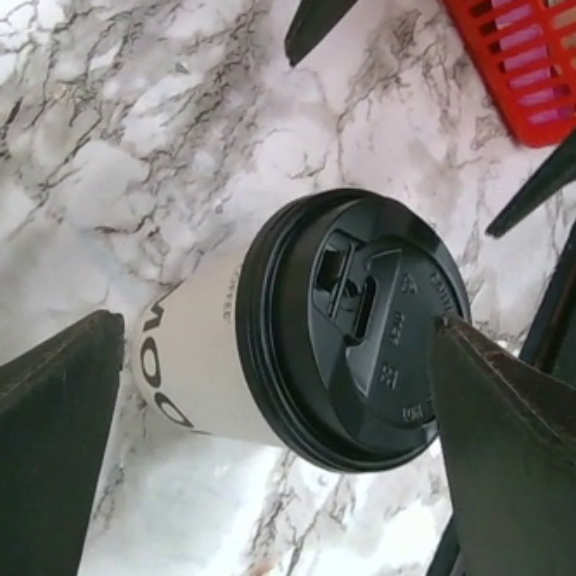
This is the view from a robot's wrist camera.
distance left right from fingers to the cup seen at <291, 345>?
0.3 centimetres to the right.
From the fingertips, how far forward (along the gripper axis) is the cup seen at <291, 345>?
1.6 centimetres.
